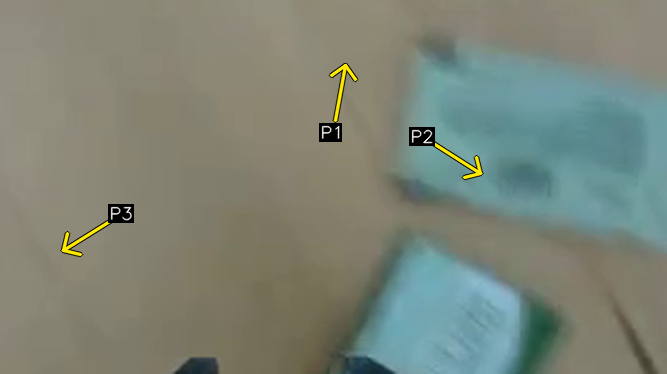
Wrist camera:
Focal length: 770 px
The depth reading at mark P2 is 13.1 cm.
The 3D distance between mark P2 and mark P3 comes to 7.1 cm.
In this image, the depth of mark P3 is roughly 12.8 cm.
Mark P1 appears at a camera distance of 13.4 cm.
